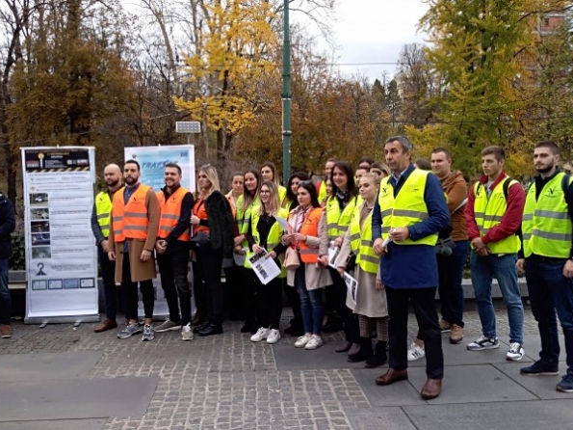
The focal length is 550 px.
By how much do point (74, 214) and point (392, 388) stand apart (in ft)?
16.3

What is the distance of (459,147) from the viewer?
1921 cm

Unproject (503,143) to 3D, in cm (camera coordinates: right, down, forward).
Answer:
(769, -255, 1990)

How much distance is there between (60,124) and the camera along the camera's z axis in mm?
21705

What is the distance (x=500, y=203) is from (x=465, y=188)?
0.57m

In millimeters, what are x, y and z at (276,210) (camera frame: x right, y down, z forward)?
(-113, -51, 6410)

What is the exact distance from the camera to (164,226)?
676cm

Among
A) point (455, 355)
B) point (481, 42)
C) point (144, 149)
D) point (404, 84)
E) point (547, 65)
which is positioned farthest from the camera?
point (404, 84)

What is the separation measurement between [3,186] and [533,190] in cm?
2630

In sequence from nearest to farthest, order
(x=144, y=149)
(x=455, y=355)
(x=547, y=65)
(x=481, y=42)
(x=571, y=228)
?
(x=571, y=228) → (x=455, y=355) → (x=144, y=149) → (x=481, y=42) → (x=547, y=65)

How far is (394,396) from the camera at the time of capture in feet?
15.2

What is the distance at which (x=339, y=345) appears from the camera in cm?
614

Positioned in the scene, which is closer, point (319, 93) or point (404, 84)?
point (319, 93)

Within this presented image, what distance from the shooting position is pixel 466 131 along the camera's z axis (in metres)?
19.2

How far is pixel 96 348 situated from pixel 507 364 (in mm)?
4415

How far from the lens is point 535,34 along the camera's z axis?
2326 cm

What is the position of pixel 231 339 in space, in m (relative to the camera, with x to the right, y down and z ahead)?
(-0.65, 1.48, 6.53)

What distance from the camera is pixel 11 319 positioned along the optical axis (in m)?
7.52

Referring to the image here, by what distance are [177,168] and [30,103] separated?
1614 cm

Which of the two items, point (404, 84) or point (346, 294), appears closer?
point (346, 294)

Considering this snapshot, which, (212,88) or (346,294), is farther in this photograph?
(212,88)

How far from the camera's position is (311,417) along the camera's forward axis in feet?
13.8

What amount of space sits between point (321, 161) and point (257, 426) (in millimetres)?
15135
